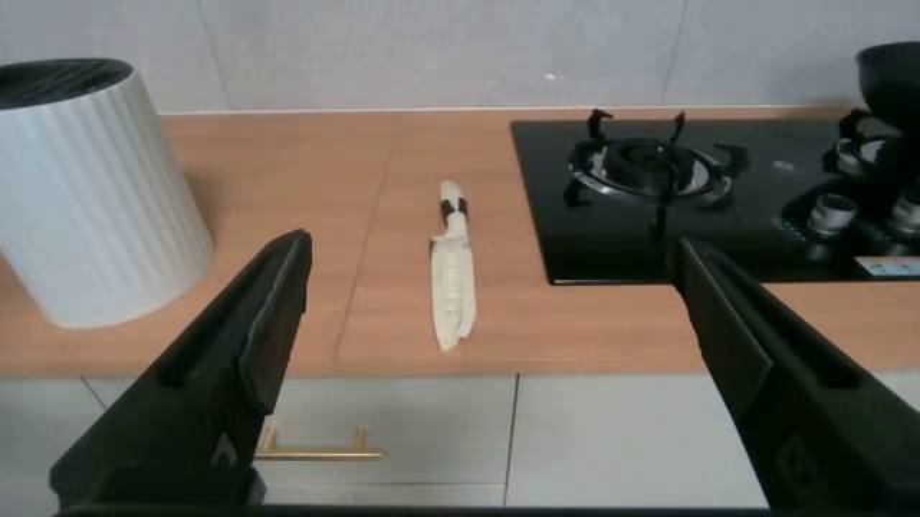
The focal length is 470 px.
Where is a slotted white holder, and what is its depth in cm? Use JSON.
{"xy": [86, 187], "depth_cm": 36.2}
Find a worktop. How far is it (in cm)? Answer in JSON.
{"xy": [288, 171], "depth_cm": 67.4}
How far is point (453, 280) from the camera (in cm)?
47.5
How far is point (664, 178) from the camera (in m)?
0.628
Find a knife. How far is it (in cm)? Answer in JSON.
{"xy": [452, 269], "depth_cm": 48.8}
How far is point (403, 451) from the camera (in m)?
0.551
